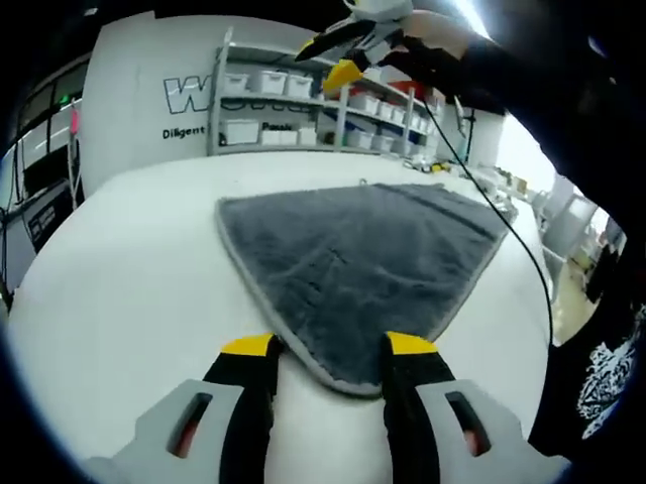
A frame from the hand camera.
farther-by the point at (368, 83) vs the point at (298, 395)	2.4 meters
the point at (334, 114) vs the point at (221, 82) nearer	the point at (221, 82)
the point at (365, 91) depth estimate	3.0 meters
